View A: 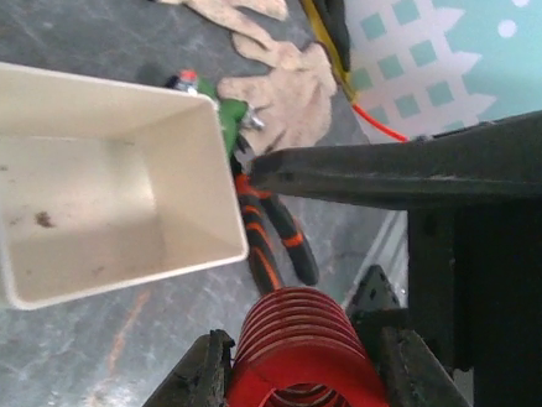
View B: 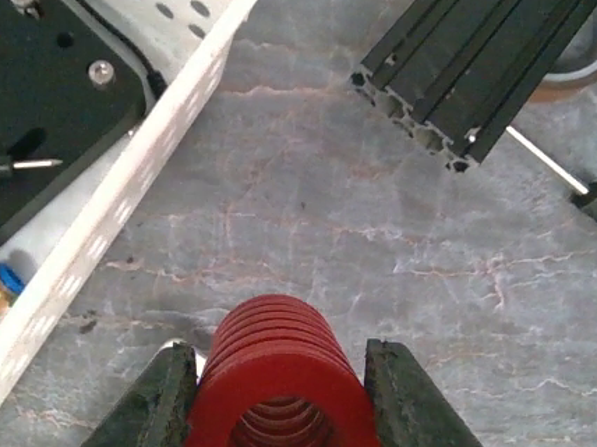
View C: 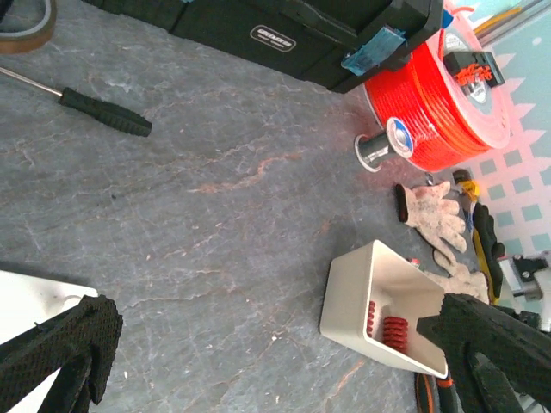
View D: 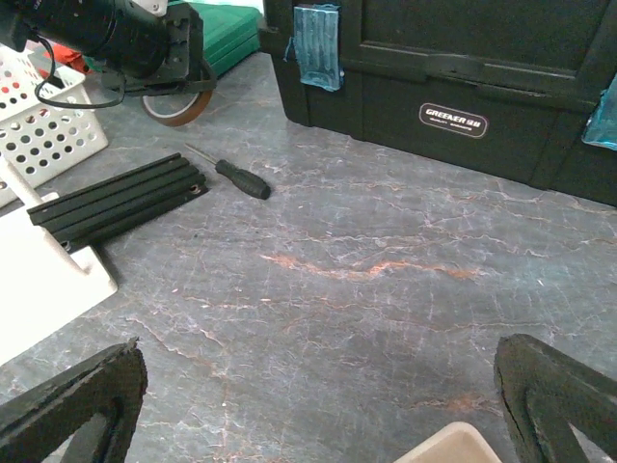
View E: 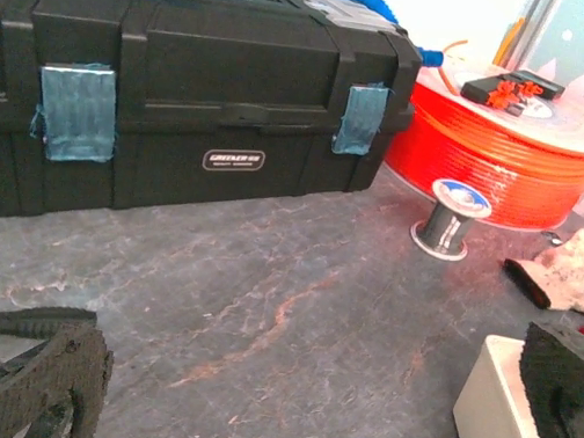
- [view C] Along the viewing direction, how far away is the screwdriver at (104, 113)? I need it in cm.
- Approx. 29.5 centimeters.
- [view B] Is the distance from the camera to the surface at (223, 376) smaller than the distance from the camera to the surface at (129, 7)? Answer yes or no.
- Yes.
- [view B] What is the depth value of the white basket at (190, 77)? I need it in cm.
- Approx. 13.9 centimeters.
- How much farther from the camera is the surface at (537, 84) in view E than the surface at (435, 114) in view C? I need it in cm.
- 10.3 centimeters.
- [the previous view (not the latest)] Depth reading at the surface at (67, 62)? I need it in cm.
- Approx. 58.4 centimeters.
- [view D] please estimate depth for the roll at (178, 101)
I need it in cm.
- Approx. 34.8 centimeters.
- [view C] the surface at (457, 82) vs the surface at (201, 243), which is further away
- The surface at (457, 82).
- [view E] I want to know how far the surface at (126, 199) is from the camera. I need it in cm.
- Approx. 41.3 centimeters.
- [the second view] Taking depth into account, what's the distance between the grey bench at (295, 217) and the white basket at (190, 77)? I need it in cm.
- Approx. 9.7 centimeters.
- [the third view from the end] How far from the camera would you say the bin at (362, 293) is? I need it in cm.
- Approx. 35.1 centimeters.
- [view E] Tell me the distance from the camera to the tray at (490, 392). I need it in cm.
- Approx. 27.4 centimeters.
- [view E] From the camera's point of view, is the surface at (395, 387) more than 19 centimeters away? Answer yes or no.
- Yes.
